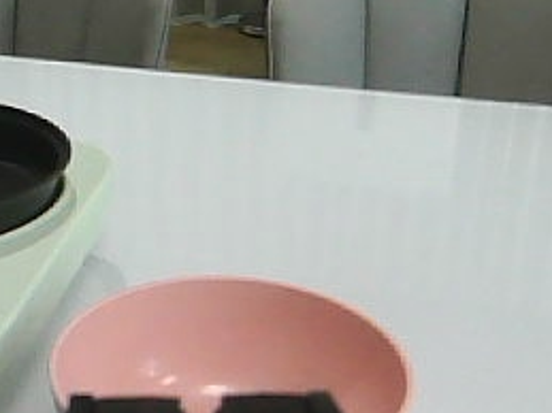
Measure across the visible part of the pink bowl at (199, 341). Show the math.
Physical size ≈ 13.1 cm
Edge pixels: (52, 364), (407, 368)
Size in pixels = √((407 − 52)² + (368 − 364)²) = 355 px
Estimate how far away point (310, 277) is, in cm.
57.1
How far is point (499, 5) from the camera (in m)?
1.29
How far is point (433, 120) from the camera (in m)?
0.82
